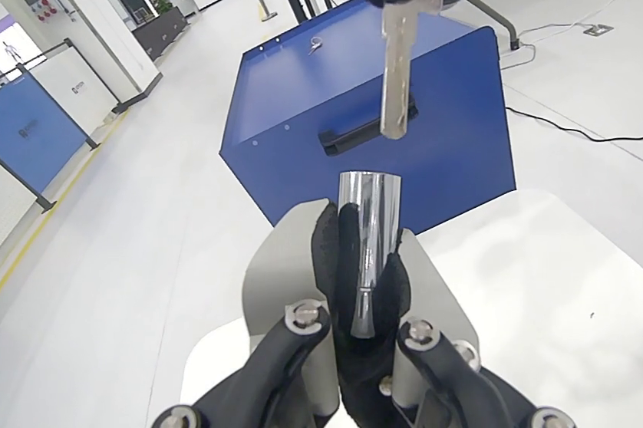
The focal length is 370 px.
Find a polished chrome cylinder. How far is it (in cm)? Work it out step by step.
Pixel: (367, 228)
Endpoints: (363, 338), (371, 171)
Size in the image = √((371 - 363)² + (338 - 171)²) = 167 px
True size ≈ 5.0 cm
Depth = focal length × true size / size in the image = 370 × 5.0 / 167 = 11.1 cm
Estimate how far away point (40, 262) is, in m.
2.714
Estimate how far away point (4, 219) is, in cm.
307.7
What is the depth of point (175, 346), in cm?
152.0
